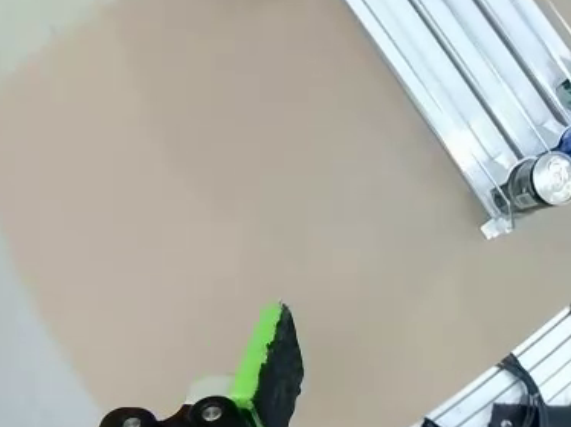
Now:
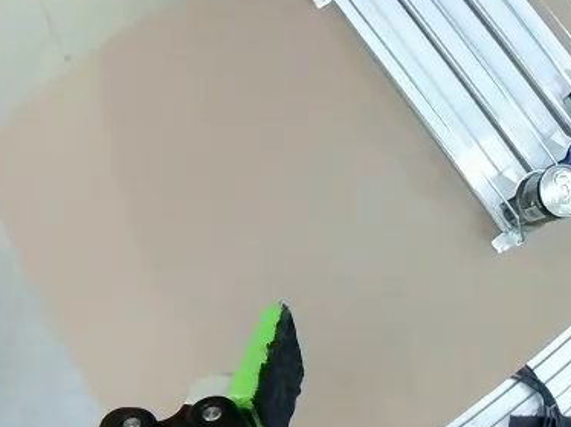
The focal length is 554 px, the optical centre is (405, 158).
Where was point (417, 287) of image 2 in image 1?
[405, 271]
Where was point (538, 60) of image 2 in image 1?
[533, 47]
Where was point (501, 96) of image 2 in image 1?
[495, 82]
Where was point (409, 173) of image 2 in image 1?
[401, 155]
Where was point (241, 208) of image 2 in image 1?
[230, 185]
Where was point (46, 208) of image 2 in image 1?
[31, 181]
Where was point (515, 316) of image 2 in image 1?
[502, 303]
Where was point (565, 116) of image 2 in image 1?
[558, 104]
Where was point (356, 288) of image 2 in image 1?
[344, 271]
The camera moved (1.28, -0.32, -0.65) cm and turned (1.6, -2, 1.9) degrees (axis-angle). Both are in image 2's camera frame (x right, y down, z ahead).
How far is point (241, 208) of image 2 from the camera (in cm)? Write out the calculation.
Same point in image 1: (230, 185)
Lens distortion: too large to triangulate
Depth by eye ≈ 59.0 cm
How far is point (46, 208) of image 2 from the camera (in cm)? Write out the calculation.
Same point in image 1: (31, 181)
Lens distortion: too large to triangulate
Depth by eye ≈ 55.1 cm
